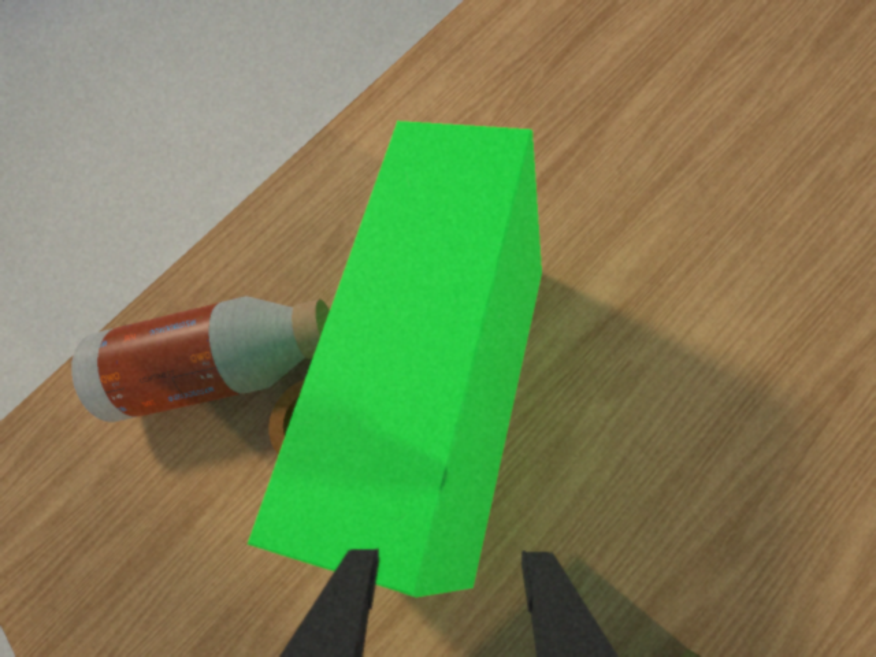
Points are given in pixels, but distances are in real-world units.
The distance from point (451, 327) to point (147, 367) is 7.2 in.
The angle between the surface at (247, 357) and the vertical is 40°.
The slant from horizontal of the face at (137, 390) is 52°.
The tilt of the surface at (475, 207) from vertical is 90°.
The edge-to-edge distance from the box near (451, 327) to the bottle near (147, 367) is 1.6 in.
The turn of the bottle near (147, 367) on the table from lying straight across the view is 9°.
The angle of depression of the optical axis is 64°.
